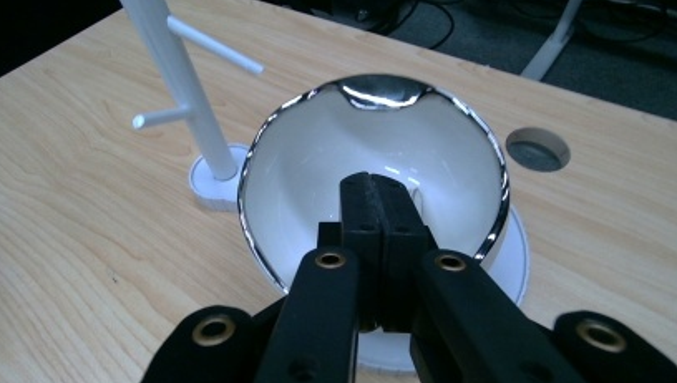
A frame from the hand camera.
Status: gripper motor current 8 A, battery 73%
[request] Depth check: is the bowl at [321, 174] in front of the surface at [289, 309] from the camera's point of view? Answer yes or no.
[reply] No.
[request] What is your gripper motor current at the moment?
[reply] My gripper motor current is 8 A.
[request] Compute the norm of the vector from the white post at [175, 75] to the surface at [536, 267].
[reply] 25.5 centimetres.
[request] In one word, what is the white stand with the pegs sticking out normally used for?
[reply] Hanging
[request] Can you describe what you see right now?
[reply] My black gripper is in front of a shiny, silver-rimmed bowl on a wooden-looking table, next to a white stand with pegs.
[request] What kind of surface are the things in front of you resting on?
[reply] They are on a light wood-grain tabletop.
